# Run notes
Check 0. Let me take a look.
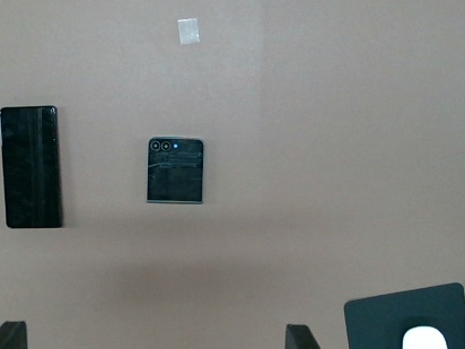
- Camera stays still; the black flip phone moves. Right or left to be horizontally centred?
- Right.
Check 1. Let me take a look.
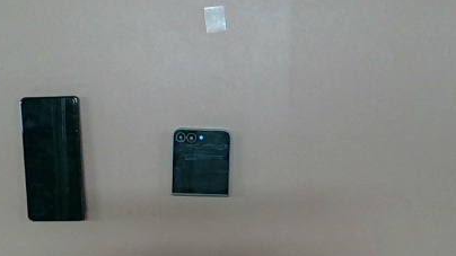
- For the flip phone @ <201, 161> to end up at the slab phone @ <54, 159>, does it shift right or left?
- Left.
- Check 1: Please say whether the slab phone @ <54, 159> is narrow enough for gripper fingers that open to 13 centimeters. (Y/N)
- Y.
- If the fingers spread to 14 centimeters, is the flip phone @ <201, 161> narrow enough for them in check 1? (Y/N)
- Y.
